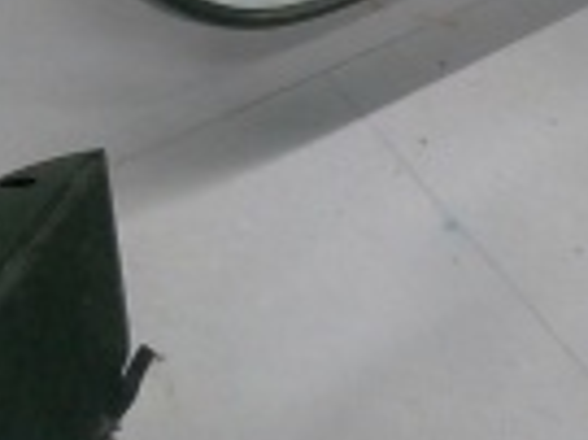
**I need to know: is the spot at [307, 337] nearer the camera than the spot at [324, 141] is? (yes/no)**
yes

**Distance from the spot at [324, 141] to the spot at [119, 145] in centimeters? Just the number.**
3.8

**the depth at the spot at [276, 433] in centimeters? Just the number.**
15.2

